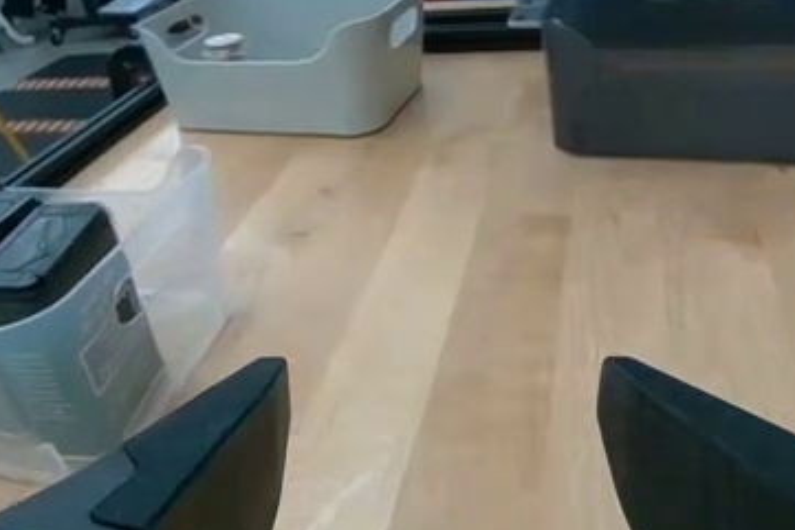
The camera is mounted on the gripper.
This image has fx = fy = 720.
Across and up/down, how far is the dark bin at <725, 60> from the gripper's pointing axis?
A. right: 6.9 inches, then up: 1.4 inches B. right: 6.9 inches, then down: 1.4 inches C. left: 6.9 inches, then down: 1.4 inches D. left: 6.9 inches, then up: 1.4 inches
A.
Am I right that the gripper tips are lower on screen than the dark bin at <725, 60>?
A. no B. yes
B.
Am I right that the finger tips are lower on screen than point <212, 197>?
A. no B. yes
B.
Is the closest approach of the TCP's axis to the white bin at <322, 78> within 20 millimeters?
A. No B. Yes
A.
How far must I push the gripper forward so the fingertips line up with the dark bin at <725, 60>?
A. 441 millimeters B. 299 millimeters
B.
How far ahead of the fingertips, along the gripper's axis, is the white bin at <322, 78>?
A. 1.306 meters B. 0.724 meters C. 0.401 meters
C.
